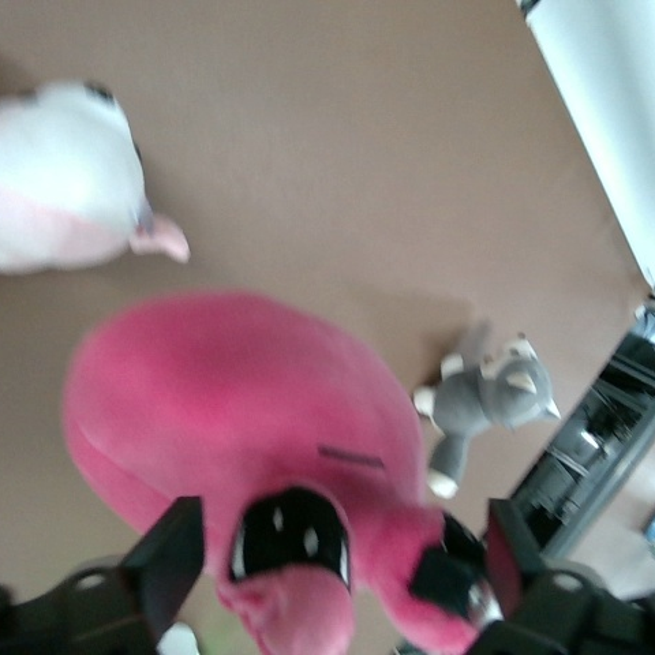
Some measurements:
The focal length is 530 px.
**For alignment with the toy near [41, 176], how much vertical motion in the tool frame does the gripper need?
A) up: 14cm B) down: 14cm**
A

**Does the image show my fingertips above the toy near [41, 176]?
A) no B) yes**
A

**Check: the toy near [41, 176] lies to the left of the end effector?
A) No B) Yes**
B

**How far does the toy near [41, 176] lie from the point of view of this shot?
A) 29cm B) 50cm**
A

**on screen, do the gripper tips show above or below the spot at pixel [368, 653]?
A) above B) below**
A

